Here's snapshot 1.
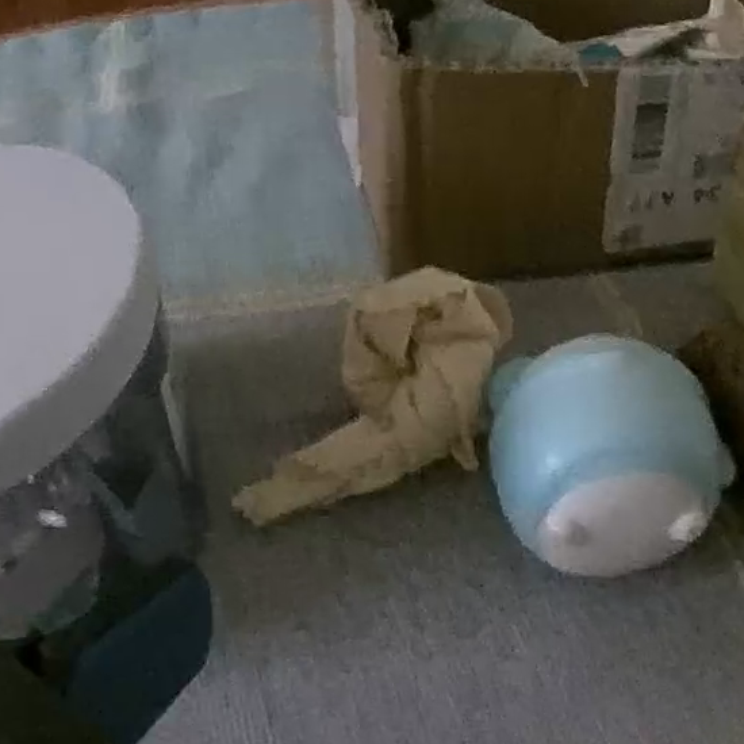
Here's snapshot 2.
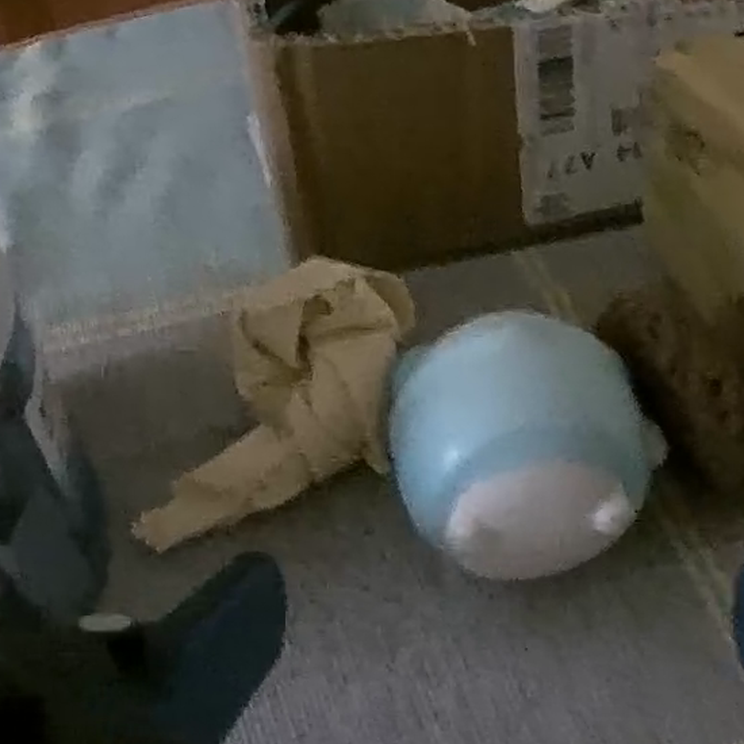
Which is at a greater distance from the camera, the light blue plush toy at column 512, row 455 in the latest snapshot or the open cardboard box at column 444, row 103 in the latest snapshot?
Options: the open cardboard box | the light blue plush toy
the open cardboard box

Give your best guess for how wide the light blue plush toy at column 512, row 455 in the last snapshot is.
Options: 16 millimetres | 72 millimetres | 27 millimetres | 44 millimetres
44 millimetres

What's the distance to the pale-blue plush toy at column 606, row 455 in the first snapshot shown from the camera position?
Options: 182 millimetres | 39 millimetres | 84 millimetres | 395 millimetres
182 millimetres

